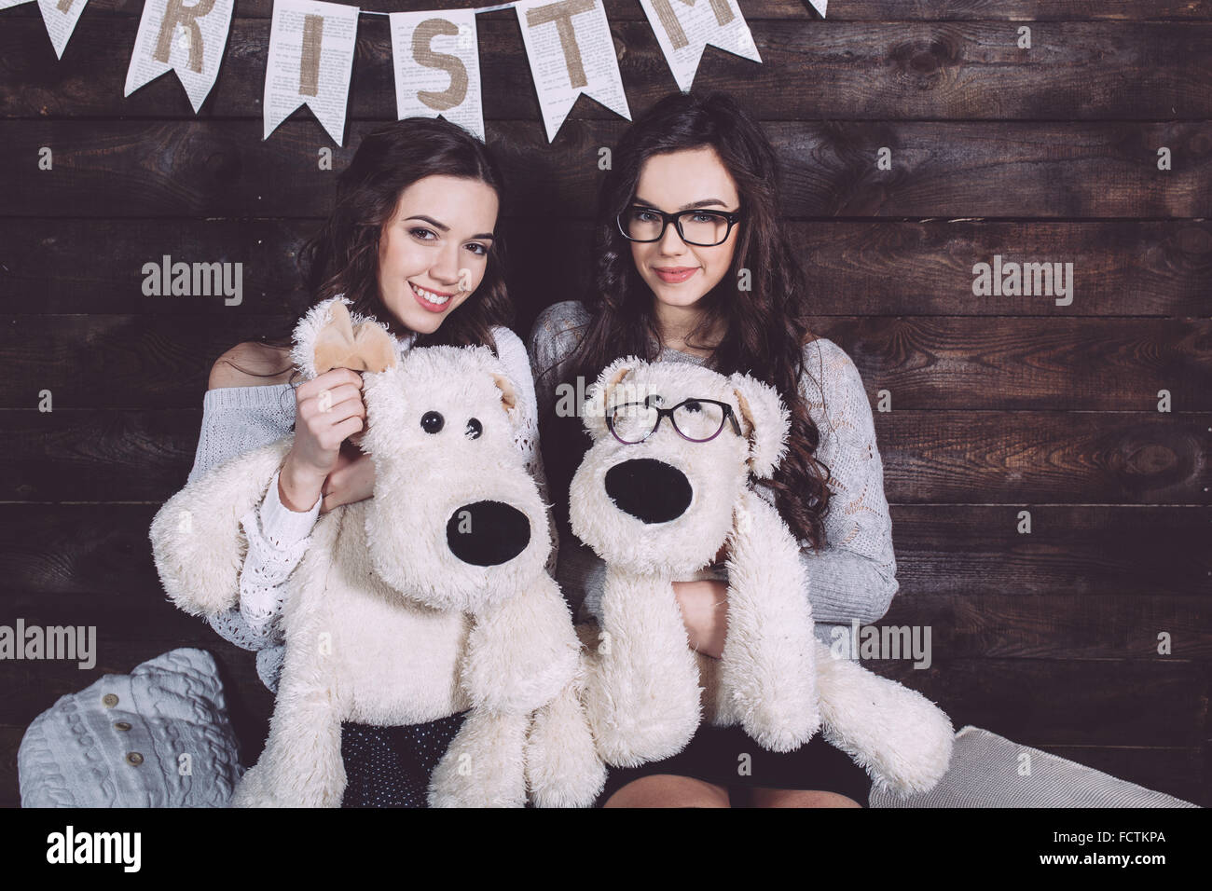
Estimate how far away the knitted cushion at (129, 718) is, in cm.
116.1
